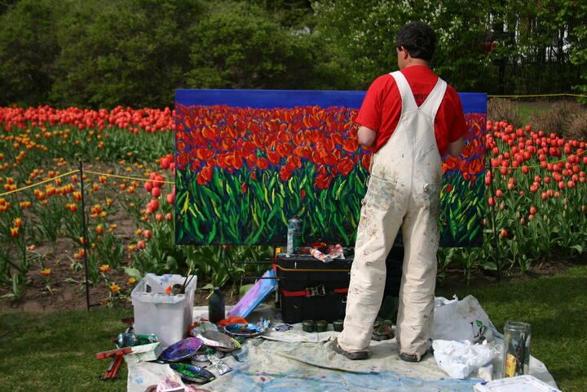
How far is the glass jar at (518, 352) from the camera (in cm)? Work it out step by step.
Edges: (517, 321), (516, 376)
Physical size: about 29.2 cm
Size in the image = sqrt((517 - 516)^2 + (376 - 321)^2) = 55 px
Focal length: about 680 px
Distance = focal length * physical size / size in the image = 680 * 29.2 / 55 = 361.0 cm
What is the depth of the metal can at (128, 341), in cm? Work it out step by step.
Edges: (116, 340), (137, 340)
Physical size: about 12.8 cm
Size in the image = 137 - 116 = 21 px
Distance = focal length * physical size / size in the image = 680 * 12.8 / 21 = 414.5 cm
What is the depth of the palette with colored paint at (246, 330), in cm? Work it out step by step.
Edges: (224, 331), (263, 330)
Physical size: about 26.4 cm
Size in the image = sqrt((263 - 224)^2 + (331 - 330)^2) = 39 px
Distance = focal length * physical size / size in the image = 680 * 26.4 / 39 = 460.3 cm
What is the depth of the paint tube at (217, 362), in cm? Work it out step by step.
Edges: (207, 353), (227, 373)
Physical size: about 16.6 cm
Size in the image = sqrt((227 - 207)^2 + (373 - 353)^2) = 28 px
Distance = focal length * physical size / size in the image = 680 * 16.6 / 28 = 403.1 cm
